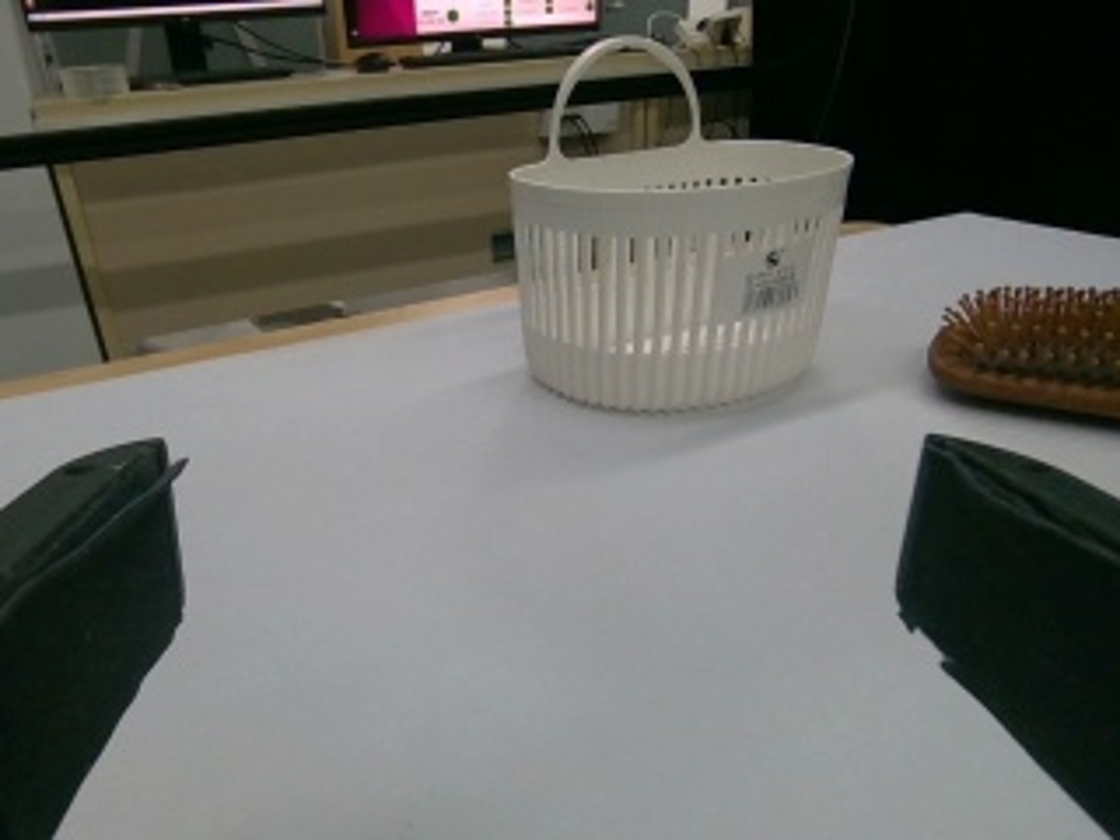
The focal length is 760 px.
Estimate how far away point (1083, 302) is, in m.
0.337
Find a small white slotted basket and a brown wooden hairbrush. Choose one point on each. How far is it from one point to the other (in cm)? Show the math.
Small white slotted basket: pixel (680, 236), depth ≈ 30.3 cm
Brown wooden hairbrush: pixel (1086, 351), depth ≈ 31.7 cm
Offset across the image ≈ 18.2 cm
Depth offset = 31.7 - 30.3 = 1.4 cm
Distance = sqrt(offset across the image^2 + depth offset^2) = sqrt(18.2^2 + 1.4^2) = 18.3 cm
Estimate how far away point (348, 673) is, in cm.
21.5
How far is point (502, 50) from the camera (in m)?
1.740
